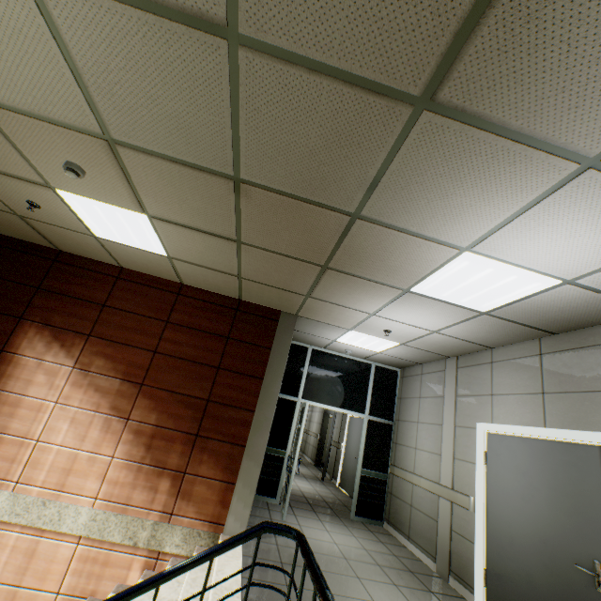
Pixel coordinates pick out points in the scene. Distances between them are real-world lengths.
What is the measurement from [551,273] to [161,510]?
5.29 metres

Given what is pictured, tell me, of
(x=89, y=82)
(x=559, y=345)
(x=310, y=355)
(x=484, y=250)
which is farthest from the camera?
(x=310, y=355)

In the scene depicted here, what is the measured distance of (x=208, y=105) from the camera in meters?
1.84

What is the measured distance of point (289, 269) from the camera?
3.67 metres

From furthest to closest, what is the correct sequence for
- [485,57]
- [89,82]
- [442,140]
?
[89,82] > [442,140] > [485,57]

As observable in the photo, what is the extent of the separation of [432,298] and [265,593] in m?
3.56

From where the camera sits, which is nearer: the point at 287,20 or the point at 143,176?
the point at 287,20

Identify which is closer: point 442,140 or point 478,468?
point 442,140

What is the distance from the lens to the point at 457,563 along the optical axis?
4211 mm

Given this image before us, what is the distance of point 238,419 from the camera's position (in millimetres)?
4586

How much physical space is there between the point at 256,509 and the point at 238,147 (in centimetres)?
584

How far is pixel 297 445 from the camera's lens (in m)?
5.61

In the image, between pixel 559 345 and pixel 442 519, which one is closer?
pixel 559 345

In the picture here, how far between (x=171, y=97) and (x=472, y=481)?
5.65 metres

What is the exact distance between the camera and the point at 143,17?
1.48 metres

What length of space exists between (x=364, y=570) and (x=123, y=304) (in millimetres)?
5190

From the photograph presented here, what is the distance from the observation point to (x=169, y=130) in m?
2.09

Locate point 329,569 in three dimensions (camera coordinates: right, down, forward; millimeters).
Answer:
(363, 3412, 3811)

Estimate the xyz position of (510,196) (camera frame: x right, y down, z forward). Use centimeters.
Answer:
(137, -68, 197)

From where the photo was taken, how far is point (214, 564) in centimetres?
363

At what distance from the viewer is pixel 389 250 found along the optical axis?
2.83 meters

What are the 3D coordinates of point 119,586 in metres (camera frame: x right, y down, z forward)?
(-2.22, 3.51, 3.69)

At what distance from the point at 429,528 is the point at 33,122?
23.3ft
